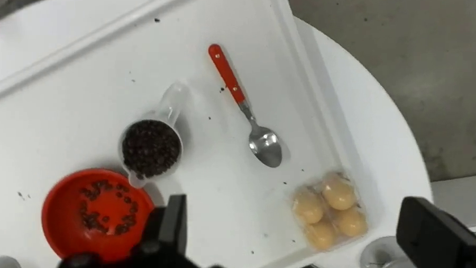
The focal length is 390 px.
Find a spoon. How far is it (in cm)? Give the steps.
Position in the image: (263, 139)
Endpoints: (214, 44), (276, 167)
Size in the image = sqrt((276 - 214)^2 + (167 - 44)^2) = 138 px
Physical size ≈ 19.5 cm
Depth = focal length * physical size / size in the image = 390 * 19.5 / 138 = 55.1 cm
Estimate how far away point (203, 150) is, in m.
0.57
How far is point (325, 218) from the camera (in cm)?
56.8
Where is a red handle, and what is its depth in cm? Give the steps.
Position in the image: (216, 53)
Endpoints: (211, 44), (242, 102)
Size in the image = sqrt((242 - 211)^2 + (102 - 44)^2) = 66 px
Physical size ≈ 8.7 cm
Depth = focal length * physical size / size in the image = 390 * 8.7 / 66 = 51.4 cm
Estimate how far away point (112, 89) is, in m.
0.54
